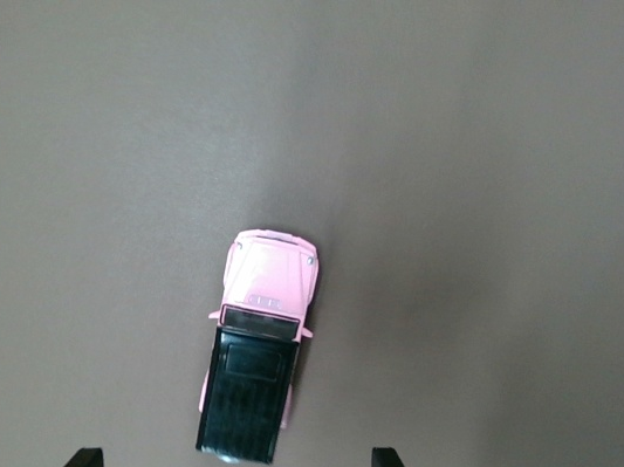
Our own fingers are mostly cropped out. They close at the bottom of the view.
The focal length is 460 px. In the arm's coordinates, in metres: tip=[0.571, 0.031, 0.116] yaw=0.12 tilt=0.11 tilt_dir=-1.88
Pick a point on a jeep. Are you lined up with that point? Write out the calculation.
Jeep: pixel (254, 358)
Going straight down, the gripper lands at: (254, 377)
Gap right in the picture ≈ 0.000 m
Gap up in the picture ≈ 0.010 m
Picture right, in the arm's axes = (cos(yaw), sin(yaw)) = (cos(0.12), sin(0.12)) = (0.993, 0.120)
Picture up, in the arm's axes = (-sin(yaw), cos(yaw)) = (-0.120, 0.993)
Move = gap right × picture right + gap up × picture up = 0.000 × (0.993, 0.120) + 0.010 × (-0.120, 0.993) = (-0.001, 0.010) m
New position = tip + move = (0.571, 0.031) + (-0.001, 0.010) = (0.570, 0.041) m
Distance to move = √((-0.001)² + 0.010²) = 0.010 m
Lined up (within 0.02 m)? 0.010 < 0.02, so yes
